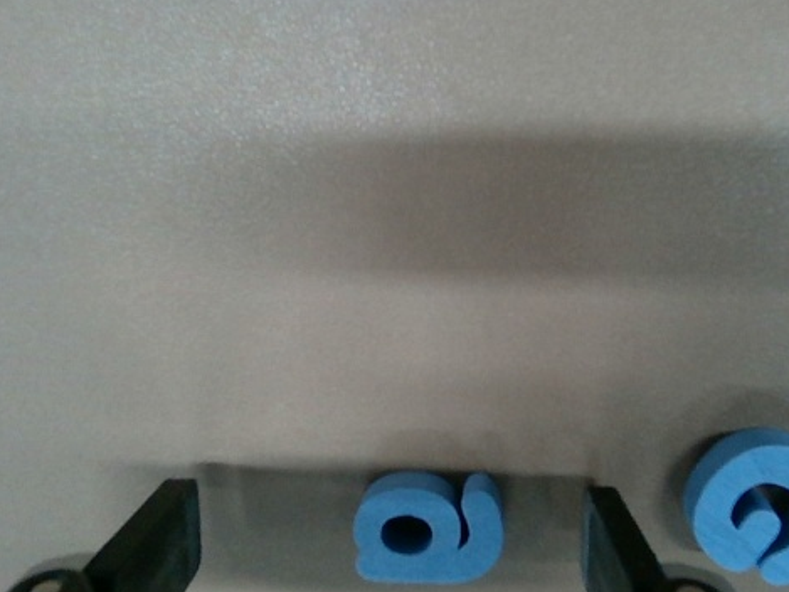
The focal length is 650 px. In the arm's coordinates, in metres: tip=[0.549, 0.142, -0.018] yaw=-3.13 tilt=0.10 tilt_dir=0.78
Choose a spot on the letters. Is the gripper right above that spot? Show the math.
Letters: at (429, 528)
Where the gripper would land: (391, 516)
Error right in the picture ≈ 0.011 m
Error up in the picture ≈ 0.004 m
Picture right, in the arm's axes = (cos(yaw), sin(yaw)) = (cos(-3.13), sin(-3.13)) = (-1.000, -0.012)
Picture up, in the arm's axes = (-sin(yaw), cos(yaw)) = (0.012, -1.000)
Move = error right × picture right + error up × picture up = 0.011 × (-1.000, -0.012) + 0.004 × (0.012, -1.000) = (-0.011, -0.004) m
Target = tip + move = (0.549, 0.142) + (-0.011, -0.004) = (0.538, 0.138) m
Length of the move = √((-0.011)² + (-0.004)²) = 0.012 m
Lined up (within 0.02 m)? 0.012 < 0.02, so yes
